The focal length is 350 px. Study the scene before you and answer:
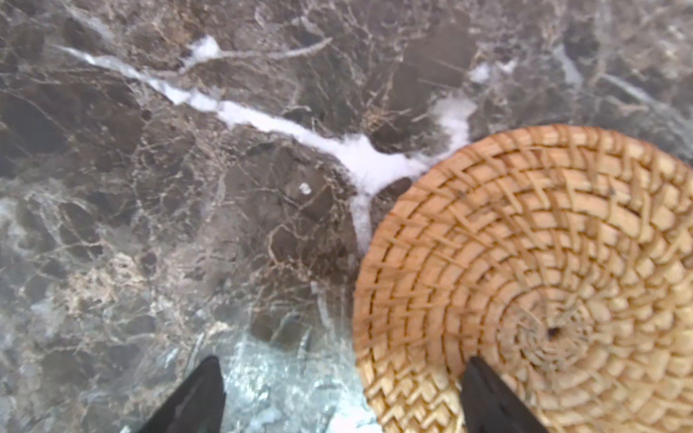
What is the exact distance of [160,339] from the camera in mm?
117

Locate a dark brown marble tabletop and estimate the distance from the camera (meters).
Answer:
[126, 84], 0.102 meters

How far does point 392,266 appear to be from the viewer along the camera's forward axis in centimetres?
9.9

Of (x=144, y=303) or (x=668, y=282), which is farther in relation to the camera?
(x=144, y=303)

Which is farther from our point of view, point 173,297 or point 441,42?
point 173,297

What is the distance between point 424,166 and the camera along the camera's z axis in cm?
9.8

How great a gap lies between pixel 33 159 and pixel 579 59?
0.166 metres

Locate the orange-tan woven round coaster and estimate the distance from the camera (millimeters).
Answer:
[609,278], 93 millimeters

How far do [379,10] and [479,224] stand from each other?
61 millimetres

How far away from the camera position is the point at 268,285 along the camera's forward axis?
11.0 cm

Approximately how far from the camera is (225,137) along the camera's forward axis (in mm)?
102

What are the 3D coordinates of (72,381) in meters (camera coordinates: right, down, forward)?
(-0.095, 0.053, 0.124)

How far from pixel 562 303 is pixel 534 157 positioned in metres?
0.037

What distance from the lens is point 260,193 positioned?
4.11 inches

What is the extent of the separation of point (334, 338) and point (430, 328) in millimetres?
29

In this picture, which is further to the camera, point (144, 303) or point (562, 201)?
point (144, 303)

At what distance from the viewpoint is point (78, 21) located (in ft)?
0.329

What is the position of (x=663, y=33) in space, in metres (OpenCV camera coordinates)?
(0.080, -0.044, 0.085)

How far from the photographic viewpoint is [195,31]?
0.319 ft
